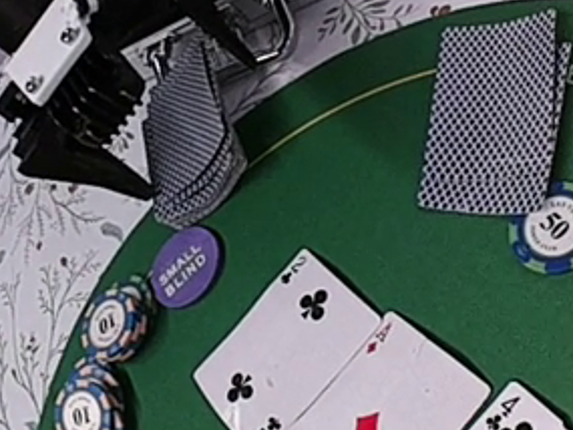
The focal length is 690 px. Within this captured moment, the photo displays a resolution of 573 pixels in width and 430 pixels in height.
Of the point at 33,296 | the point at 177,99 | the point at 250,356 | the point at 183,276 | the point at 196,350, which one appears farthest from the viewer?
the point at 33,296

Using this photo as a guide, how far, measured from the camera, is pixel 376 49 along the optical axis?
14.34 inches

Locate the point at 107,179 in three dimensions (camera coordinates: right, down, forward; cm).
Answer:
(-9.5, -1.8, 35.5)

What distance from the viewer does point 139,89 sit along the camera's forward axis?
261 millimetres

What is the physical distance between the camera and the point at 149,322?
362 mm

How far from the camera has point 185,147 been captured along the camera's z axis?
14.95 inches

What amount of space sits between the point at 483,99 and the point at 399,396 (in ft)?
0.458

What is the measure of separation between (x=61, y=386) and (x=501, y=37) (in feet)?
1.023

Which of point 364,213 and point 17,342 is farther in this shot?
point 17,342

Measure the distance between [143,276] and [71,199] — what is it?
0.115 m

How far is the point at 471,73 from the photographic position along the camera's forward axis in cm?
31.7

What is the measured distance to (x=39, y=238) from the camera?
466 millimetres

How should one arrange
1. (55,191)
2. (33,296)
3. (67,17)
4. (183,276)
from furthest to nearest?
(55,191) → (33,296) → (183,276) → (67,17)

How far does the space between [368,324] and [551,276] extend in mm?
81

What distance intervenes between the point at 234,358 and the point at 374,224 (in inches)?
3.63

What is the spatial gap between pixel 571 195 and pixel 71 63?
20.8 centimetres

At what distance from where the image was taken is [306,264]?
0.325 metres

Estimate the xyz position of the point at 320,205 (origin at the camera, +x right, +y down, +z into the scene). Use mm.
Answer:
(17, -4, 339)

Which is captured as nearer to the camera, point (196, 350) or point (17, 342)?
point (196, 350)

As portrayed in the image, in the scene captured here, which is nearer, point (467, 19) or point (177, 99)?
point (467, 19)

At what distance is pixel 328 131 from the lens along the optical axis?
0.357 m

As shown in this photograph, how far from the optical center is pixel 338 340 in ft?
0.975

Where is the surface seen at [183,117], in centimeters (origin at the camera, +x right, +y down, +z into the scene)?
(-5.9, -5.6, 39.2)
